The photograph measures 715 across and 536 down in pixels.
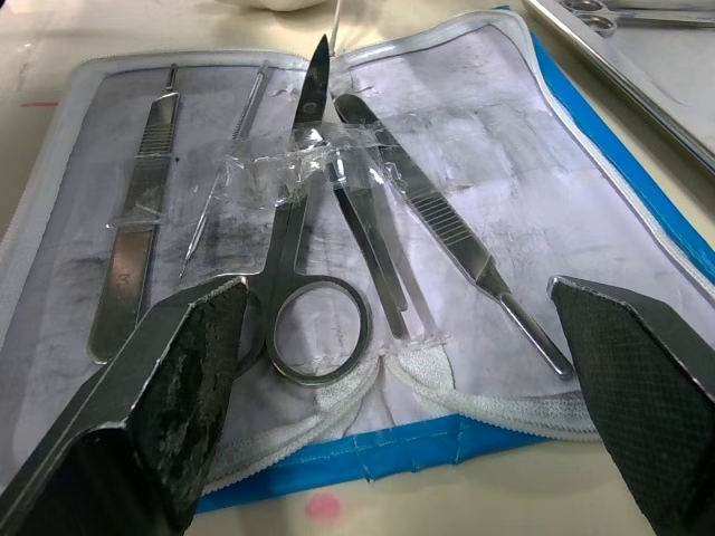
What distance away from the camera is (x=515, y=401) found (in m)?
0.09

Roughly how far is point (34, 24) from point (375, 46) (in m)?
0.16

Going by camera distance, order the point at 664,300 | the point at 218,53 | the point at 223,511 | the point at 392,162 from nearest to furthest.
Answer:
the point at 223,511 < the point at 664,300 < the point at 392,162 < the point at 218,53

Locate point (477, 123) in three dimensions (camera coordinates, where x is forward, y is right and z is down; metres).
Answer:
(0.148, 0.040, -0.046)

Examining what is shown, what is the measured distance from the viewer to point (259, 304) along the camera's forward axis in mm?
102

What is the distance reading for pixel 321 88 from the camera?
0.16 meters

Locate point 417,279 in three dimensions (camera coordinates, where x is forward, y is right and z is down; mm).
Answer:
(108, 14, 5)

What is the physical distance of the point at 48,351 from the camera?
95mm

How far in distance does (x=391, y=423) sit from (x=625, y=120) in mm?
138

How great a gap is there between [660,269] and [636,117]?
0.252ft

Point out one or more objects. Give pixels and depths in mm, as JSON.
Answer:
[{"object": "slim silver scalpel-like handle", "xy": [469, 251], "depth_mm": 110}, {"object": "silver scissors", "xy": [283, 243], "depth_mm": 113}, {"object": "thin probe", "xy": [229, 166], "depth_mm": 133}, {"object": "flat ridged handle", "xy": [133, 268], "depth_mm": 109}]

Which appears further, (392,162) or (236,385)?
(392,162)

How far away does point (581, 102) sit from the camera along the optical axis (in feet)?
0.51

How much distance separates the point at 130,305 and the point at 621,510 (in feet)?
0.35

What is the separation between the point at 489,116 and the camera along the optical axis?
0.15 m

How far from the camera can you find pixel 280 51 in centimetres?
17.7

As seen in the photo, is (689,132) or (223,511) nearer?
(223,511)

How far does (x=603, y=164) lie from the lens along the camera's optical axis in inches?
5.20
